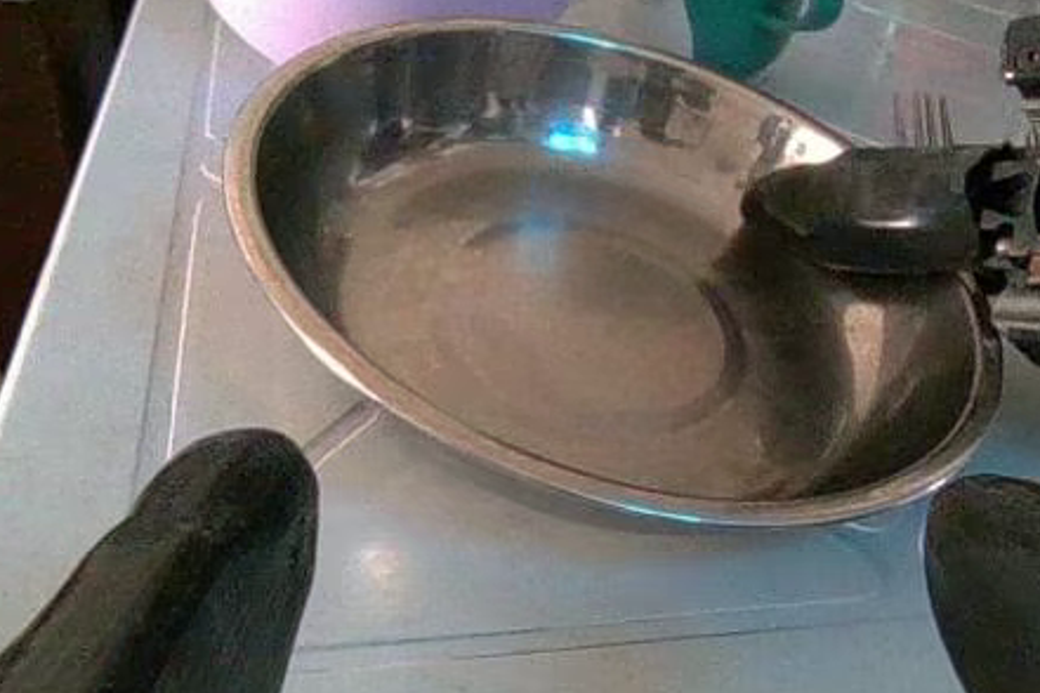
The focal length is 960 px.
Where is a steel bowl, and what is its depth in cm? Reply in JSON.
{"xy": [489, 215], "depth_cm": 24.7}
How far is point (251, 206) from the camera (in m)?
0.165
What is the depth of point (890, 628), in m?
0.166
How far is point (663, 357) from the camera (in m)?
0.223
